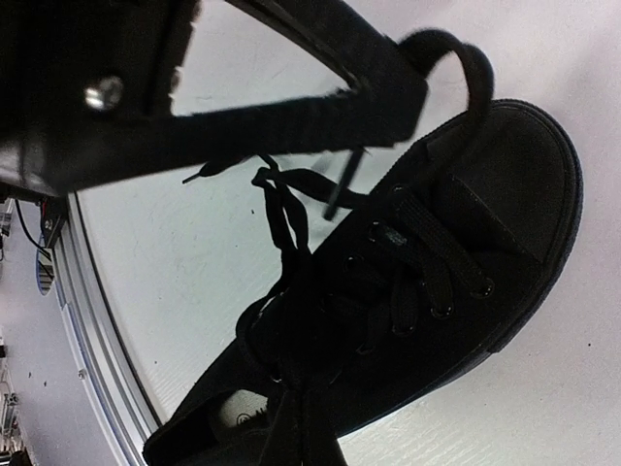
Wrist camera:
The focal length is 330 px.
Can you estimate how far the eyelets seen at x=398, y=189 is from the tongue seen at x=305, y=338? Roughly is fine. 67 mm
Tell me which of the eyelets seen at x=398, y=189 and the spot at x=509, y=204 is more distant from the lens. the eyelets seen at x=398, y=189
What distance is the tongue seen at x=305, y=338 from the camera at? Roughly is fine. 124 mm
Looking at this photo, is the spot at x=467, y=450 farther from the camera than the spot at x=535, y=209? yes
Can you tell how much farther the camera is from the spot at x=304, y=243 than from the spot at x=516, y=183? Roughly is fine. 87 mm
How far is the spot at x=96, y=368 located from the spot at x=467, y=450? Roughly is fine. 320 mm
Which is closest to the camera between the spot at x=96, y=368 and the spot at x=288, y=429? the spot at x=288, y=429
